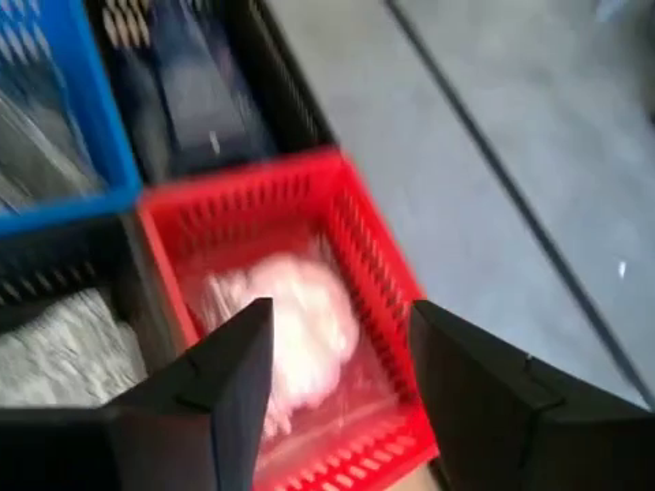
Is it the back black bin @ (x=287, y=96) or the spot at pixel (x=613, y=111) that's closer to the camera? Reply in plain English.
Between the back black bin @ (x=287, y=96) and the spot at pixel (x=613, y=111), the one that comes first in depth is the back black bin @ (x=287, y=96).
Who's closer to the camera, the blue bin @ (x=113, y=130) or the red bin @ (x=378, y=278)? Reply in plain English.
Between the blue bin @ (x=113, y=130) and the red bin @ (x=378, y=278), the one that comes first in depth is the blue bin.
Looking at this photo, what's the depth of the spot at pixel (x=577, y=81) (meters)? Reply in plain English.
Looking through the camera, the spot at pixel (x=577, y=81) is about 2.08m away.
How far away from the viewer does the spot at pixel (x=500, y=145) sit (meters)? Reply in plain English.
Relative to the camera, the spot at pixel (x=500, y=145) sits at a depth of 1.69m.
